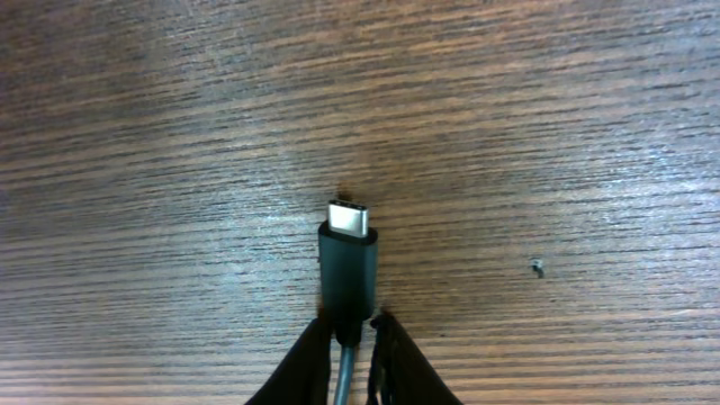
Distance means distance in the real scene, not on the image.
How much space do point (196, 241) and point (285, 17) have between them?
5.4cm

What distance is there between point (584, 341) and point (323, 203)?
7.6 centimetres

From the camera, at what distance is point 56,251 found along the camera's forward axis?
0.301ft

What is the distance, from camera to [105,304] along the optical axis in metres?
0.101

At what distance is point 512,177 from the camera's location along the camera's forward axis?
0.227 feet

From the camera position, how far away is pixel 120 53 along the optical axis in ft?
0.207

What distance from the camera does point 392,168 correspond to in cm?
7.0

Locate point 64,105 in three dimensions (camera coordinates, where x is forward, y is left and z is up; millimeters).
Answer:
(70, 56, 19)

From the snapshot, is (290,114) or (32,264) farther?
(32,264)

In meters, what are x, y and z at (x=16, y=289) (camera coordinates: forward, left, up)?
(0.102, 0.095, -0.025)

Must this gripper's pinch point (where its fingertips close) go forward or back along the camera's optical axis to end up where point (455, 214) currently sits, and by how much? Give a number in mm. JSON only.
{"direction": "back", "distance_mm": 20}

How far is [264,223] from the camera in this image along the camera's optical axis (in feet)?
0.264

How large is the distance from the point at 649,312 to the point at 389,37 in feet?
0.283

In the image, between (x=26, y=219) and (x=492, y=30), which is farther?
(x=26, y=219)

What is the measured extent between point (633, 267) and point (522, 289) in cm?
2.3

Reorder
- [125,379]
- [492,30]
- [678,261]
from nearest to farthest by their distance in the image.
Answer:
1. [492,30]
2. [678,261]
3. [125,379]

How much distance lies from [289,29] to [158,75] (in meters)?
0.026

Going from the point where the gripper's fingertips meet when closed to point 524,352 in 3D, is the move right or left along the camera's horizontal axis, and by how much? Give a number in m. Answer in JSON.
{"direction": "right", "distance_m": 0.045}

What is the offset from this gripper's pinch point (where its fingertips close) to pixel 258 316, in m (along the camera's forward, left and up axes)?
(0.003, 0.026, 0.004)

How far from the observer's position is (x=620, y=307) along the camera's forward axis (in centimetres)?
8.5

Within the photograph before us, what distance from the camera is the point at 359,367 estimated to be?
0.106m

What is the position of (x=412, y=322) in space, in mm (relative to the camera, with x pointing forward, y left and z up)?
(94, -14, -31)

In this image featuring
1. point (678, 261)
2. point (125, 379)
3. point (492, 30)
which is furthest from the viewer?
point (125, 379)

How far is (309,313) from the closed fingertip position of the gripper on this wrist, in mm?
13

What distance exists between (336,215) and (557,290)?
2.12 inches

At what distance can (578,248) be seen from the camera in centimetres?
7.6
